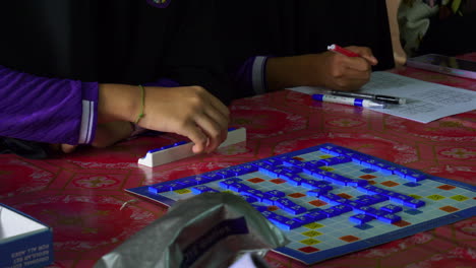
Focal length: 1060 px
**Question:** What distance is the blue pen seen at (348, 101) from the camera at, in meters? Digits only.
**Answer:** 1.712

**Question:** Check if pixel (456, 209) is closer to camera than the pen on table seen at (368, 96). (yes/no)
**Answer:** Yes.

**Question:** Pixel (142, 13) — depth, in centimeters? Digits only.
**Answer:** 165.6

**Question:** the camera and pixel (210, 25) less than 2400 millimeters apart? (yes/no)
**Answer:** Yes.

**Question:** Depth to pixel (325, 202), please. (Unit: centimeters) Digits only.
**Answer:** 131.0

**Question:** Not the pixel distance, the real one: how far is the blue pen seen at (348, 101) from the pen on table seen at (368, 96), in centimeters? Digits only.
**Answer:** 3.4

